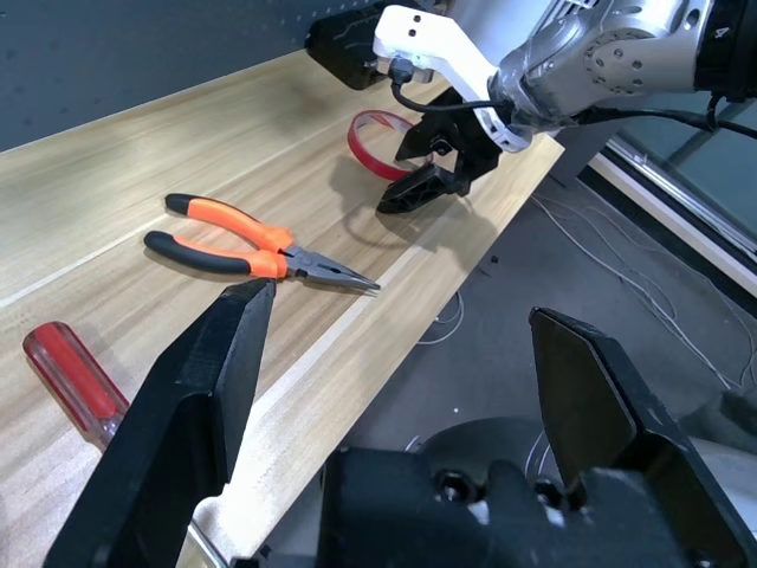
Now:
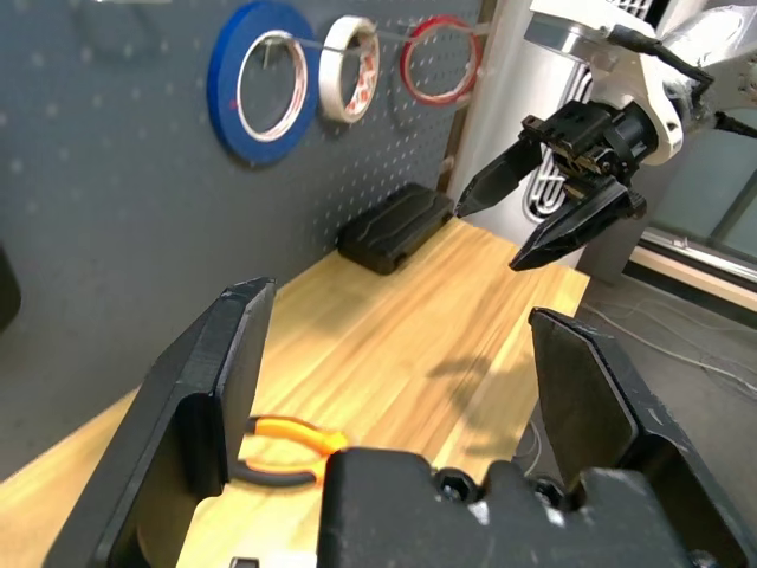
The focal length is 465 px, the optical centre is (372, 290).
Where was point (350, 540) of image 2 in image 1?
on the gripper
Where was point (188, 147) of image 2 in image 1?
out of view
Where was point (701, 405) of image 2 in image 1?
[608, 309]
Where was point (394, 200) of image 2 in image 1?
[380, 10]
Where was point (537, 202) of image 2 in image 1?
hidden
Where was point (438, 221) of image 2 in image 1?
hidden
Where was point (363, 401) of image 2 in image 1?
[313, 208]
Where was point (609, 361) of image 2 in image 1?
on the gripper
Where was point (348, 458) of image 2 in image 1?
on the gripper
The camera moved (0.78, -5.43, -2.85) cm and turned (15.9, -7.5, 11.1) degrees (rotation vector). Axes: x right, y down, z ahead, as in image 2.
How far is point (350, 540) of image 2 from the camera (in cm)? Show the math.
In image 1: it moves with the camera, so can't triangulate
Depth by eye ≈ 5.2 cm
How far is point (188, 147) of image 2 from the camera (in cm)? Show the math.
In image 1: out of view, so can't triangulate
Depth by eye ≈ 32.7 cm
